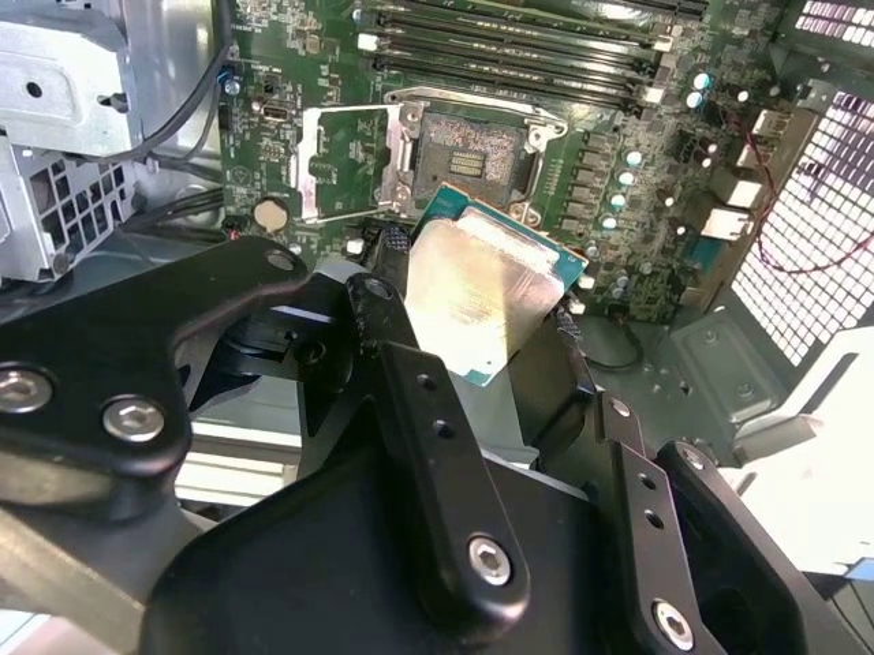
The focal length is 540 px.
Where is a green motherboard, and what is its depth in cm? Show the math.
Position in the image: (575, 115)
Edges: (224, 161), (719, 161)
Apparent span = 719 - 224 = 495 px
Physical span ~ 28.7 cm
Distance = focal length * physical span / apparent span = 540 * 28.7 / 495 = 31.3 cm
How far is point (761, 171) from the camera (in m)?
0.29
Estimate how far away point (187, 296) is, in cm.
8.4
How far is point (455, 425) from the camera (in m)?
0.08
